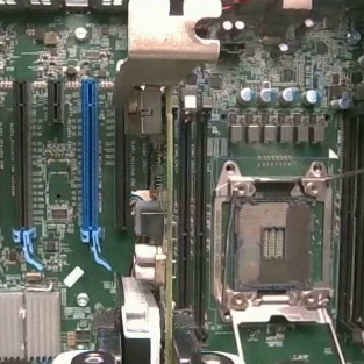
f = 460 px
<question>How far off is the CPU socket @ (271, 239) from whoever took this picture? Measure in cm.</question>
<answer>30.0 centimeters</answer>
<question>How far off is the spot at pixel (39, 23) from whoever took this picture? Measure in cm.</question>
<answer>26.9 centimeters</answer>
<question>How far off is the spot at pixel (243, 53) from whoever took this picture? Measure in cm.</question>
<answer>29.2 centimeters</answer>
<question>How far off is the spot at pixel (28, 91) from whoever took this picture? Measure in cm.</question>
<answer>26.5 centimeters</answer>
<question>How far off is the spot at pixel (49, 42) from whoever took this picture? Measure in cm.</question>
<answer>26.9 centimeters</answer>
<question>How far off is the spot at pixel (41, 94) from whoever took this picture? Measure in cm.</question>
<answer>27.1 centimeters</answer>
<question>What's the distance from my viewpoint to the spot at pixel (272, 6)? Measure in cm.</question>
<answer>27.4 centimeters</answer>
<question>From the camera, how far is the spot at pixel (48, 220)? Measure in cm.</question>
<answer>27.5 centimeters</answer>
